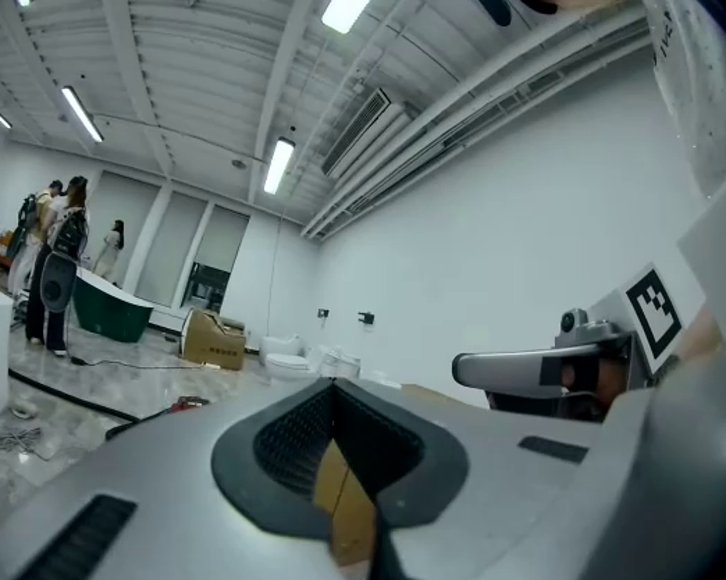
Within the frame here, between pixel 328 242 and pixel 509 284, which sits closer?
pixel 509 284

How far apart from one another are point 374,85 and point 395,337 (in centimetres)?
224.4

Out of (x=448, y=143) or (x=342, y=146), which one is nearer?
(x=448, y=143)

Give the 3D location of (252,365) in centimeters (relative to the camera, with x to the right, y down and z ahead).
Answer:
(-165.2, 117.7, 284.8)

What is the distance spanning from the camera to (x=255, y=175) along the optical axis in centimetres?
259.2

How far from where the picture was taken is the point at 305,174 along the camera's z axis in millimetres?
2712

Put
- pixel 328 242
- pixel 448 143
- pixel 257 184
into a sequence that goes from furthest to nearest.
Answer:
pixel 328 242, pixel 257 184, pixel 448 143

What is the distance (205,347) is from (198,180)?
3.068 m

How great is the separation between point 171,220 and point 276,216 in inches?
81.38

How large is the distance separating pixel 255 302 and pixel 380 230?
2607 mm

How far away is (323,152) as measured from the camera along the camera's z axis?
7.476 ft

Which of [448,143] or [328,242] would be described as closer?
[448,143]

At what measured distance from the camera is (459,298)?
1.446 metres

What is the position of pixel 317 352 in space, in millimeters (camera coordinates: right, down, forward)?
(-499, 715, 2296)

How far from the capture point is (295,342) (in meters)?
3.258

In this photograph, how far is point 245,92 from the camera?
140.4 centimetres

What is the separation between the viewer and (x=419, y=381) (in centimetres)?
151.4

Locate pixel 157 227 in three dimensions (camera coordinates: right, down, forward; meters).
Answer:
(-3.718, -1.124, 2.670)

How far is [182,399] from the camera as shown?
0.695m

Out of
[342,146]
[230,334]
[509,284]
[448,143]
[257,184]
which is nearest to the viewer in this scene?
[509,284]

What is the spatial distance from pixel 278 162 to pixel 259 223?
6.406 ft

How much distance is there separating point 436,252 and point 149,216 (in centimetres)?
459.0

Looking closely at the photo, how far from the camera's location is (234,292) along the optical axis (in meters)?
3.372
